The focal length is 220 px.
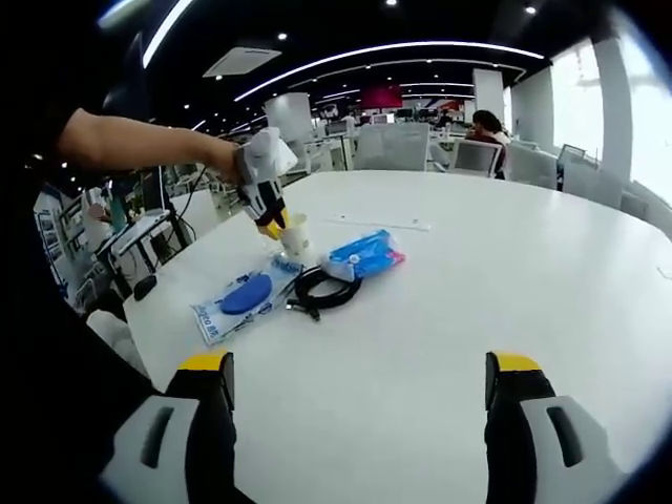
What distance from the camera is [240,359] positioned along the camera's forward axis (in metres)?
0.263

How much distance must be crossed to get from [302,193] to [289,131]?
16.448ft

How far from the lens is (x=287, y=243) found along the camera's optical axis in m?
0.427

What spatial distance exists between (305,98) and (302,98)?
88 mm

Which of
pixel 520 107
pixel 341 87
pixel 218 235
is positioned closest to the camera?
pixel 218 235

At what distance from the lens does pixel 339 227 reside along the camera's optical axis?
0.576m

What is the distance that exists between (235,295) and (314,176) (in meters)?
0.964

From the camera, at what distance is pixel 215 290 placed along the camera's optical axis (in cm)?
40.8

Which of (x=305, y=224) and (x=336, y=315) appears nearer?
(x=336, y=315)

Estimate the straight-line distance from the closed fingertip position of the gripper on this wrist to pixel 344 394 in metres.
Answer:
0.137

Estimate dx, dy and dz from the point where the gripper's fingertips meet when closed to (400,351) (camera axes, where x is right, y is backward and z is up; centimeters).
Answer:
(4.4, -13.0, -6.3)

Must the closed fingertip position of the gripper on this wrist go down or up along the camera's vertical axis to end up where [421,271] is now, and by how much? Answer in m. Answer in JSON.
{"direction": "up", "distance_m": 0.029}

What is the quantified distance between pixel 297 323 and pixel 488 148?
2.182 metres

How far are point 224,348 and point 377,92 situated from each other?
4035 mm

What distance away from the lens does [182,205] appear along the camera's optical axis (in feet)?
5.554

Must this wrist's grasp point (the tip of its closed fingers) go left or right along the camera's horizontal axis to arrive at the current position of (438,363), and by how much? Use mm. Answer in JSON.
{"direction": "right", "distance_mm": 87}

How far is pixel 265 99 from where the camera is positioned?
4587mm

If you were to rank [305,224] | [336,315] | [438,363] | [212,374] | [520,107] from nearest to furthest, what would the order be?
[212,374] → [438,363] → [336,315] → [305,224] → [520,107]

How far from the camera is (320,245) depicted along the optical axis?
0.508 m

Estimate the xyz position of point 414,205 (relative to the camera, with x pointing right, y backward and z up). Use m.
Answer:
(0.175, -0.648, 0.156)

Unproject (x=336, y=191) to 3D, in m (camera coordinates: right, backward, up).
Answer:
(-0.079, -0.855, 0.258)

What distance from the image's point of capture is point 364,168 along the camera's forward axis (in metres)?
1.293

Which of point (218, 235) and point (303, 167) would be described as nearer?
point (218, 235)

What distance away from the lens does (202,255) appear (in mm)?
560

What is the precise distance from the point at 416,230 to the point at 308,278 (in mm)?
279

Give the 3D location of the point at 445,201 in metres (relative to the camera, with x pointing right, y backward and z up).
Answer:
(0.285, -0.656, 0.178)

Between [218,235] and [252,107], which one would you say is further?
[252,107]
